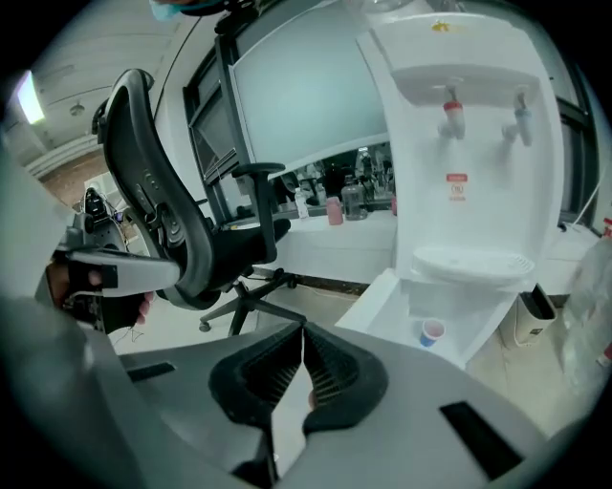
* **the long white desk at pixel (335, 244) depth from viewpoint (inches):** 26
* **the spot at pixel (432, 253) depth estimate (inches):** 8
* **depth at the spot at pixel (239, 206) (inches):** 65
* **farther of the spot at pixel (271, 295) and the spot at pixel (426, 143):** spot at pixel (271, 295)
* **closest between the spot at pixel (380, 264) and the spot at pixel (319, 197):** spot at pixel (380, 264)
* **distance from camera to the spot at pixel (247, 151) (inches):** 40
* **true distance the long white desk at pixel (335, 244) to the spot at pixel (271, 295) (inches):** 22
